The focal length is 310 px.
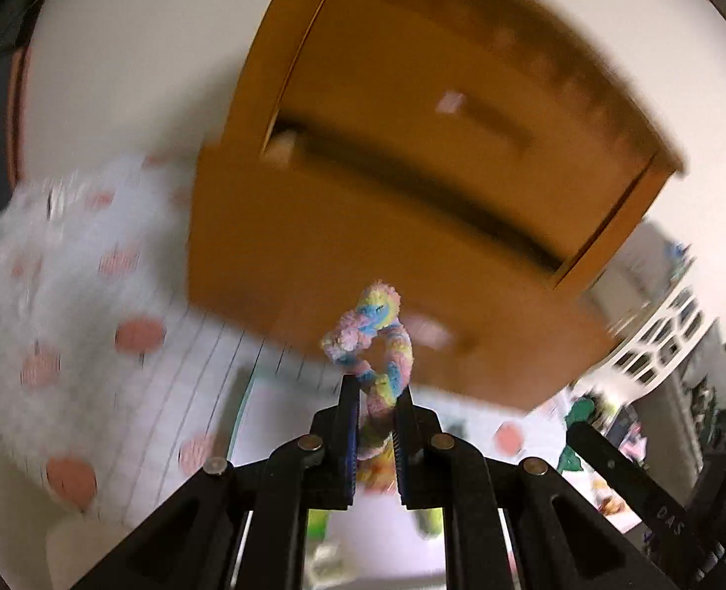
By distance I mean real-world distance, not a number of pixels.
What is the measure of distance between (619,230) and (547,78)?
0.667 ft

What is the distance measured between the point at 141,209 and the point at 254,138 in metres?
0.392

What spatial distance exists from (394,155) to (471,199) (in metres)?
0.090

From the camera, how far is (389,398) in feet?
0.363

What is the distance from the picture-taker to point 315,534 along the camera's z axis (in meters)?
0.232

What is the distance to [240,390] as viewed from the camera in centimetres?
33.8

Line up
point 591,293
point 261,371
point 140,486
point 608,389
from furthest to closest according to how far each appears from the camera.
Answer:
point 591,293 > point 608,389 > point 261,371 > point 140,486

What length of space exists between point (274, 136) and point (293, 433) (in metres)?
0.326

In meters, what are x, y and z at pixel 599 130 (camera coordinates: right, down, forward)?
(0.242, -0.174, 0.209)

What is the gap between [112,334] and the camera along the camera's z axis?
0.977ft

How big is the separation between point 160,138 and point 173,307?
549 millimetres

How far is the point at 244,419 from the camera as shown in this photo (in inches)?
12.27

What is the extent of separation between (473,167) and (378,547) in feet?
1.372

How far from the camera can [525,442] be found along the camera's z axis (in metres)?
0.450

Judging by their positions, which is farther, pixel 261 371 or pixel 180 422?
pixel 261 371

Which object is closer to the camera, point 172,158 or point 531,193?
point 531,193

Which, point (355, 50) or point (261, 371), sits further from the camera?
point (261, 371)

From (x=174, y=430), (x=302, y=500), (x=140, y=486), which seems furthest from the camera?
(x=174, y=430)

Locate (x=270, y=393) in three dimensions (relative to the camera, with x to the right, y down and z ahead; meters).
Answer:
(-0.114, 0.119, 0.347)

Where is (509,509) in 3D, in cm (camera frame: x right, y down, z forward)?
(4.0, 5.8, 6.1)

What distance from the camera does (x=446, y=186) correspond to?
11.19 inches

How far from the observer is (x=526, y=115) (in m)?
0.223

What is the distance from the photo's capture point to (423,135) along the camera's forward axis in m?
0.254
